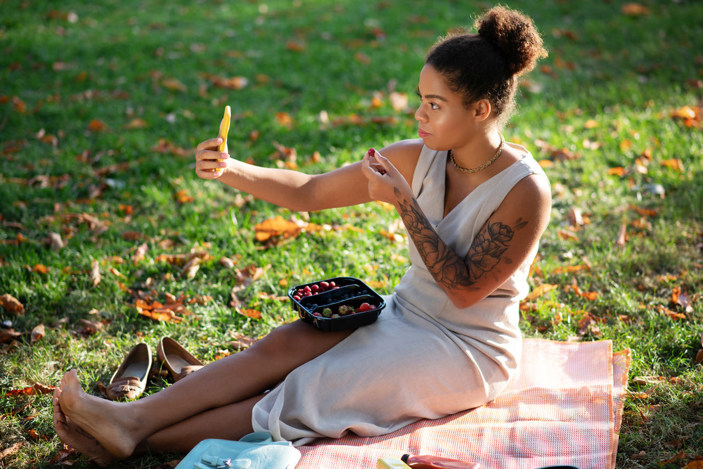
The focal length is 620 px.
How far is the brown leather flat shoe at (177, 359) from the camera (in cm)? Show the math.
Edges: (162, 337), (189, 374)
Real span across the line of sight: about 23.6 cm
Span in the image = sqrt((189 - 162)^2 + (374 - 337)^2) = 46 px
Depth = focal length * real span / span in the image = 620 * 23.6 / 46 = 318.1 cm
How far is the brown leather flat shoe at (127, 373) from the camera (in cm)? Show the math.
Edges: (148, 345), (110, 399)
Real span across the line of sight: about 33.3 cm
Span in the image = sqrt((148 - 110)^2 + (399 - 345)^2) = 66 px
Depth = focal length * real span / span in the image = 620 * 33.3 / 66 = 312.8 cm
